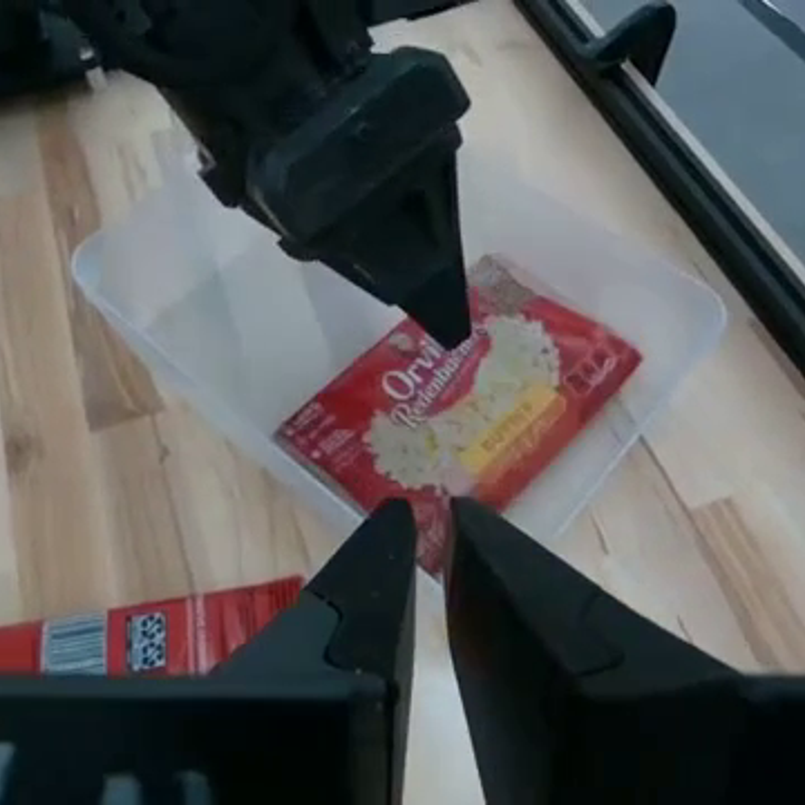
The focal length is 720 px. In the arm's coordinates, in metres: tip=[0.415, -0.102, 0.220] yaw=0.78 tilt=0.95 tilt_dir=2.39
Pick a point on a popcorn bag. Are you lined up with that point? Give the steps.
Popcorn bag: at (439, 423)
Going straight down, the gripper lands at: (410, 755)
Error right in the image ≈ 0.016 m
Error up in the image ≈ 0.125 m
Image right, in the arm's axes = (cos(yaw), sin(yaw)) = (cos(0.78), sin(0.78)) = (0.711, 0.703)
Image up, in the arm's axes = (-sin(yaw), cos(yaw)) = (-0.703, 0.711)
Move = error right × image right + error up × image up = 0.016 × (0.711, 0.703) + 0.125 × (-0.703, 0.711) = (-0.076, 0.100) m
Goal = tip + move = (0.415, -0.102) + (-0.076, 0.100) = (0.339, -0.002) m
Distance to move = √((-0.076)² + 0.100²) = 0.126 m
Lined up (within 0.02 m)? 0.126 ≥ 0.02, so no
